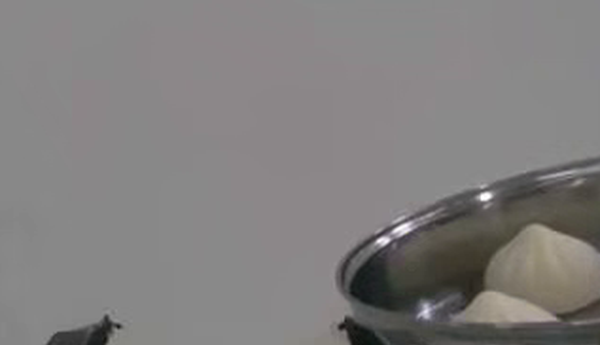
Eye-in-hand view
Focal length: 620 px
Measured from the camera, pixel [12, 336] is 589 mm away.
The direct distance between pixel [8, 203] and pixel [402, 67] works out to 413 mm.
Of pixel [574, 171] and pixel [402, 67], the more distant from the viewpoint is pixel [402, 67].
